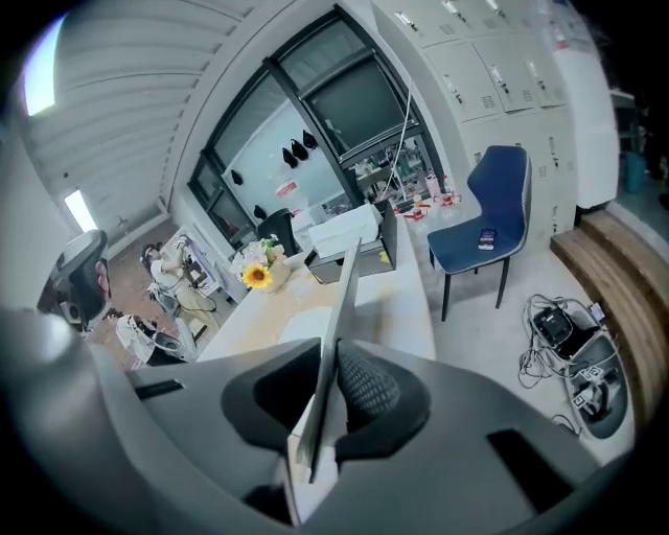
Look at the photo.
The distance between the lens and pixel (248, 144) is 1651 mm.
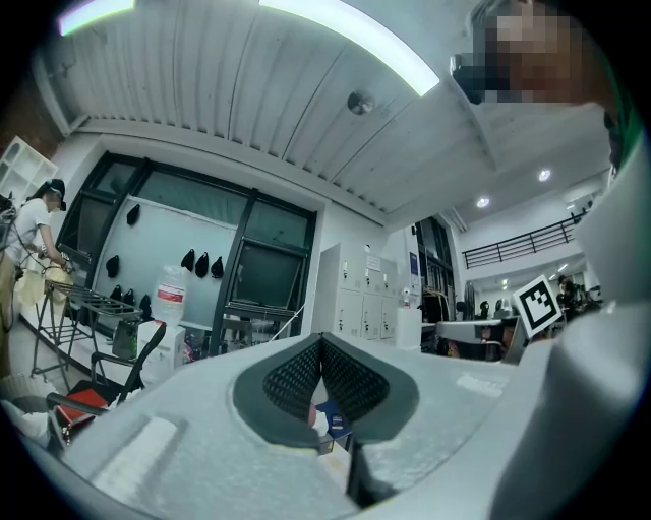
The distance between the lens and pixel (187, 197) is 1535 mm.
